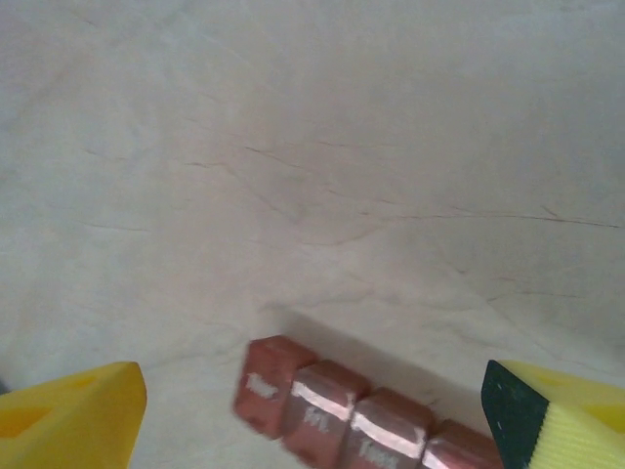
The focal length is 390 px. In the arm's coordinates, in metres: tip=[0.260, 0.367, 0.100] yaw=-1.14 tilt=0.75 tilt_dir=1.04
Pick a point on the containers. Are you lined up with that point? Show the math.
Containers: pixel (337, 410)
Going straight down, the gripper lands at: (404, 338)
Error right in the image ≈ -0.024 m
Error up in the image ≈ -0.028 m
Image right, in the arm's axes = (cos(yaw), sin(yaw)) = (cos(-1.14), sin(-1.14)) = (0.418, -0.909)
Image up, in the arm's axes = (-sin(yaw), cos(yaw)) = (0.909, 0.418)
Move = error right · image right + error up · image up = -0.024 · (0.418, -0.909) + (-0.028) · (0.909, 0.418) = (-0.035, 0.010) m
New position = tip + move = (0.260, 0.367) + (-0.035, 0.010) = (0.225, 0.377) m
Length of the move = √((-0.035)² + 0.010²) = 0.036 m
Lined up (within 0.02 m)? 0.036 ≥ 0.02, so no
